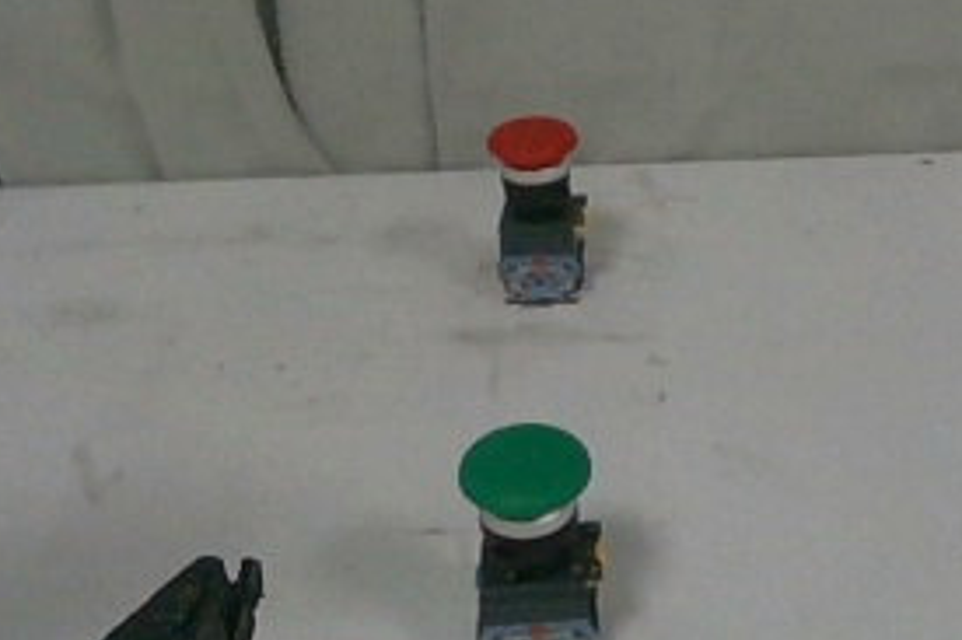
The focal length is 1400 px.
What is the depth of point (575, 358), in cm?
57.6
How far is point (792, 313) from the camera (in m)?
0.60
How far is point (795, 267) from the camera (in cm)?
63.3
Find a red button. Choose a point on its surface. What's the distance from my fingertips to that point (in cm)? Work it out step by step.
Where the fingertips would meet: at (757, 564), depth ≈ 10.0 cm
Red button: at (522, 145), depth ≈ 58.4 cm
Ahead = object depth - fingertip depth = 58.4 - 10.0 = 48.4 cm
Right of the fingertips ≈ -6.0 cm
Down from the fingertips ≈ -6.7 cm
Total distance = sqrt(ahead^2 + right^2 + down^2) = sqrt(48.4^2 + (-6.0)^2 + (-6.7)^2) = 49.2 cm
